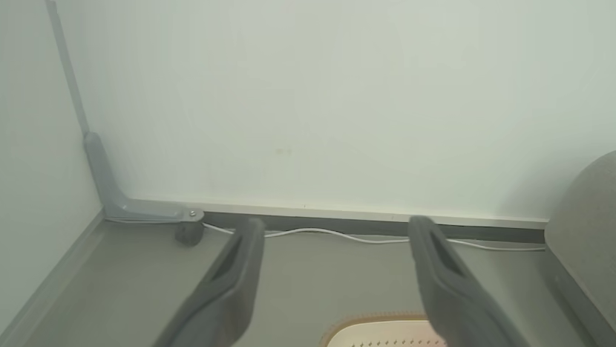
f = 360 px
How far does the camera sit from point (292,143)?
782 mm
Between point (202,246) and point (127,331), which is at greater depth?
point (202,246)
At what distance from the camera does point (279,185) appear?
838 mm
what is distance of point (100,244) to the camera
832 mm
